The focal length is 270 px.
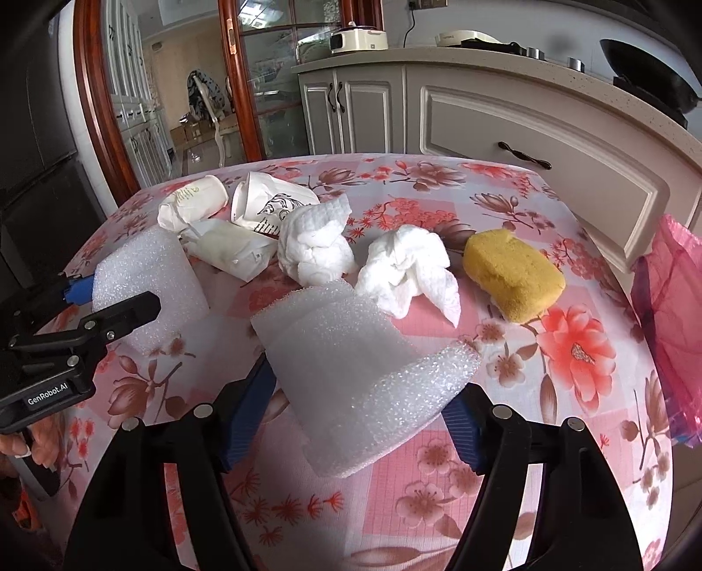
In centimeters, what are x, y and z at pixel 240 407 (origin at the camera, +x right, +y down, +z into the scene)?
(-3.6, 3.8, 7.6)

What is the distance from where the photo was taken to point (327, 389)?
90 millimetres

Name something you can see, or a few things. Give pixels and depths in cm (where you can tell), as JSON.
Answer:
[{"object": "folded white wrapper", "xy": [228, 250], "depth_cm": 19.4}, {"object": "yellow sponge", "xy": [513, 272], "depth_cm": 14.1}, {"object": "pink trash bag", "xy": [676, 316]}]

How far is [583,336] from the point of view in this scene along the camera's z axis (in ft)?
0.45

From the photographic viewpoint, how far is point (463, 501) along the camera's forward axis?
88mm

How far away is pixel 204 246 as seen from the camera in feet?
0.67

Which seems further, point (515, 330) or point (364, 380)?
point (515, 330)

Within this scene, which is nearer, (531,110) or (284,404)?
(284,404)

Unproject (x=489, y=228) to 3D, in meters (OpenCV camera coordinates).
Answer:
(0.126, -0.057, 0.224)

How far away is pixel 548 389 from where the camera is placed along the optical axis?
11.9cm

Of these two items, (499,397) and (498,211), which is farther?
(498,211)

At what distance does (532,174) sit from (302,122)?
1437 mm

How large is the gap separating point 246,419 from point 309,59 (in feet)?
5.62

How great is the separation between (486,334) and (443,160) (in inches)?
11.48

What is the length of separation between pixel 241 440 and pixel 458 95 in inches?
26.97

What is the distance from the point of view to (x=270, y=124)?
1265 millimetres

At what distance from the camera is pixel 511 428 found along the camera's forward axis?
0.06 meters

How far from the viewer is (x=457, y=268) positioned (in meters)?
0.19
